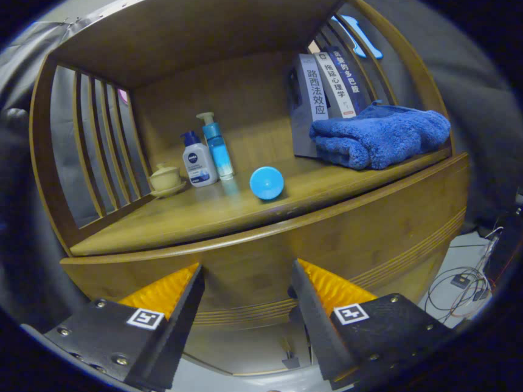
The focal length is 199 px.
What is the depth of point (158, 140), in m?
0.49
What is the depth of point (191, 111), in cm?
48.0
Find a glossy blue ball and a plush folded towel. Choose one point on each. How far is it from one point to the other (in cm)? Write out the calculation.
Glossy blue ball: pixel (267, 182), depth ≈ 17.9 cm
Plush folded towel: pixel (379, 135), depth ≈ 16.6 cm
Gap across the image ≈ 13.3 cm
Depth gap = 17.9 - 16.6 = 1.3 cm
Total distance = √(gap across the image² + depth gap²) = √(13.3² + 1.3²) = 13.4 cm
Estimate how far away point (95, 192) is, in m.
0.26
